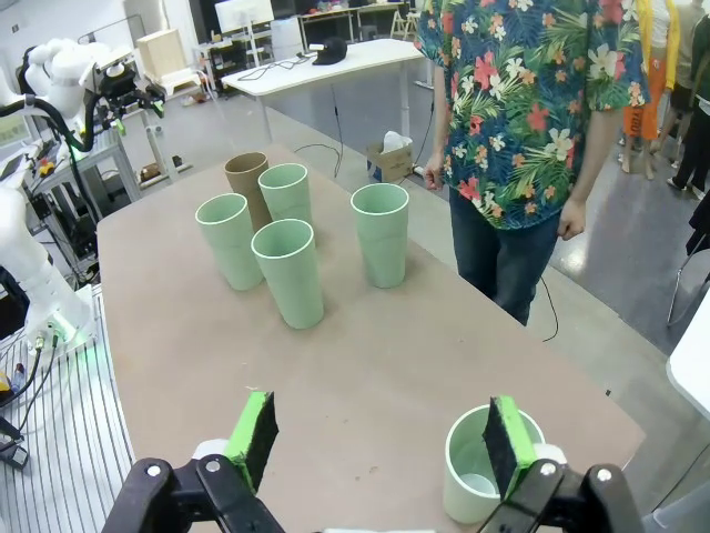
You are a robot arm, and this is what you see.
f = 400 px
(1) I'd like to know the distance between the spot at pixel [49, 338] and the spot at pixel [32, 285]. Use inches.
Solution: It's about 5.7in.
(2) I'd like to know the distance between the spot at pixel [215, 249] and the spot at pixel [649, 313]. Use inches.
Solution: It's about 77.9in.
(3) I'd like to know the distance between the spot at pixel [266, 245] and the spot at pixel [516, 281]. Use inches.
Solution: It's about 27.5in.
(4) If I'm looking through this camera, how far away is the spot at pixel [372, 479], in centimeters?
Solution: Roughly 44.4cm.
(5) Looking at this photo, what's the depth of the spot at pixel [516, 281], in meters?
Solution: Roughly 0.996m.
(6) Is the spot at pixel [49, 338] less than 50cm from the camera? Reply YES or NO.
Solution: NO
